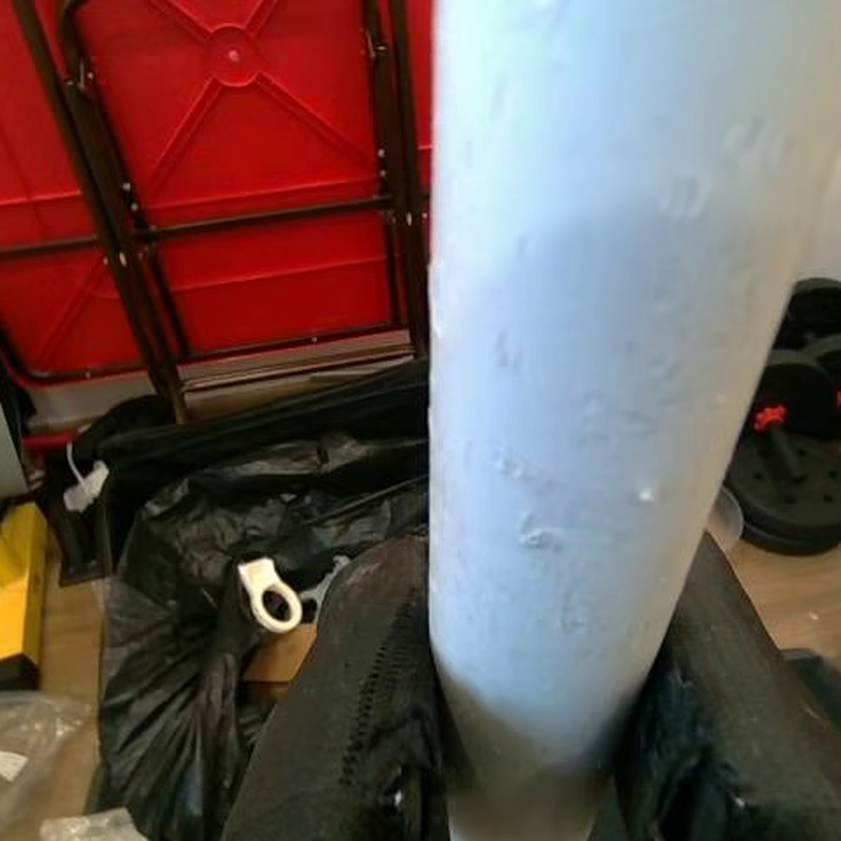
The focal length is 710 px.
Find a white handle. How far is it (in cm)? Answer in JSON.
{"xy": [259, 576], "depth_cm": 82.3}
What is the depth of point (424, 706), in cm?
6.3
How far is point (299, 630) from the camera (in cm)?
80.3
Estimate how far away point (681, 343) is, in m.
0.07
